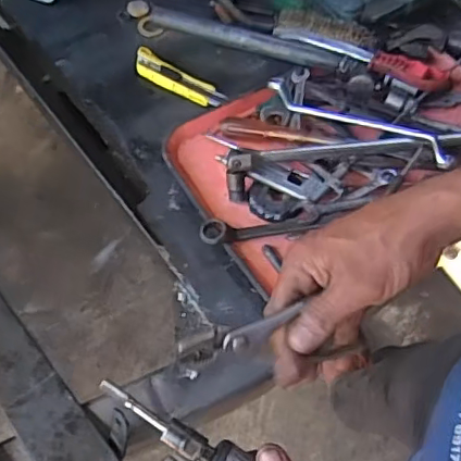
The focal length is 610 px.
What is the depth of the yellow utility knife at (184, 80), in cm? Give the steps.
Edge pixels: (136, 52), (224, 102)
Actual size parallel to the image plane ≈ 13.8 cm
Size in the image = √((224 - 136)² + (102 - 52)²) = 101 px
Distance from the camera = focal length · actual size / size in the image = 610 · 13.8 / 101 = 83.3 cm
